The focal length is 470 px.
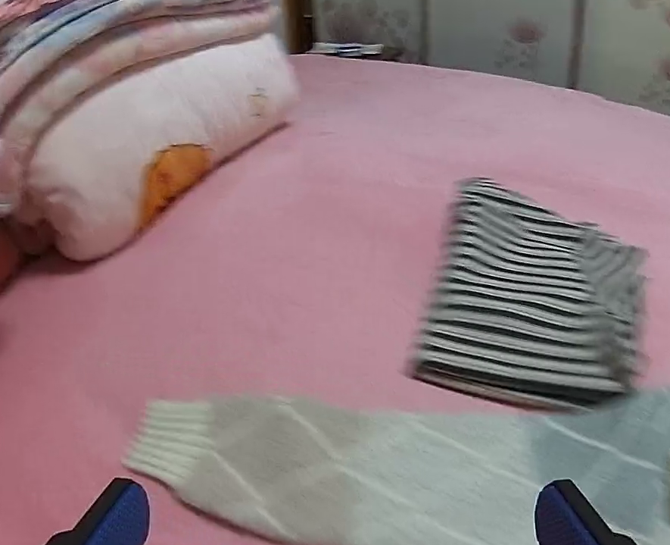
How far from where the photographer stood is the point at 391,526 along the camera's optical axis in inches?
11.19

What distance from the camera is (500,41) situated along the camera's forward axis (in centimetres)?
184.7

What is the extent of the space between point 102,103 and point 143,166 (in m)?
0.11

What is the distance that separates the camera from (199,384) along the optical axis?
16.15 inches

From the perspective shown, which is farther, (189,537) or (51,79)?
(51,79)

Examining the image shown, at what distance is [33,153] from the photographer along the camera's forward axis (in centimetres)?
46.7

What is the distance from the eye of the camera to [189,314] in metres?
0.49

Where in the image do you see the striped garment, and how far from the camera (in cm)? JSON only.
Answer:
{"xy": [537, 316], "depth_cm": 41.7}

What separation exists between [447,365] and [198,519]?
0.795 feet

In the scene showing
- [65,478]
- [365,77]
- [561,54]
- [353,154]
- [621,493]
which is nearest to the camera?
[621,493]

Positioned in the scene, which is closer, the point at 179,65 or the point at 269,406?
the point at 269,406

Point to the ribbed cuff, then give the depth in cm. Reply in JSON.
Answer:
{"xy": [169, 437], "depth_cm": 35.7}

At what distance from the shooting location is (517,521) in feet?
0.91

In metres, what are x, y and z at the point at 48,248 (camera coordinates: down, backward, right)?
(-0.052, -0.606, -0.425)

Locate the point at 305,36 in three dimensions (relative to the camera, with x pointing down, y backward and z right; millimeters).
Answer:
(-1229, -2194, -149)

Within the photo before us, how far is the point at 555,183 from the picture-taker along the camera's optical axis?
72.8 cm

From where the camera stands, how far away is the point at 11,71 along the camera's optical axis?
401 millimetres

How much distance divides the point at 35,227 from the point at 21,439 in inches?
12.40

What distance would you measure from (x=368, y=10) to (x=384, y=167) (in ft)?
5.43
